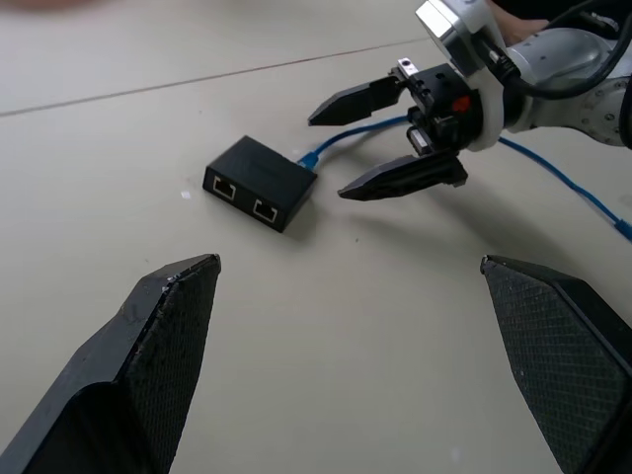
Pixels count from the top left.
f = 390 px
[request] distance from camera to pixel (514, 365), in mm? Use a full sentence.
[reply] From the lens, pixel (514, 365) is about 83 mm away.
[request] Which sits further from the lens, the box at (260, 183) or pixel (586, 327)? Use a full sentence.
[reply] Between the box at (260, 183) and pixel (586, 327), the one that lies farther from the camera is the box at (260, 183).
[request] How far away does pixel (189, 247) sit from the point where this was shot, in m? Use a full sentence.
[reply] From where the picture was taken, pixel (189, 247) is about 0.195 m away.
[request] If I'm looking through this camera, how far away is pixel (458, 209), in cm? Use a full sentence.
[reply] The range from the camera to pixel (458, 209) is 29.1 cm.
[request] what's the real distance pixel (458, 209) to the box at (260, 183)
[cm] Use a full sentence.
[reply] The distance separating pixel (458, 209) and the box at (260, 183) is roughly 15.5 cm.
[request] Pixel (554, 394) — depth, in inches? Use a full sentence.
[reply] From the lens, pixel (554, 394) is about 2.8 in away.
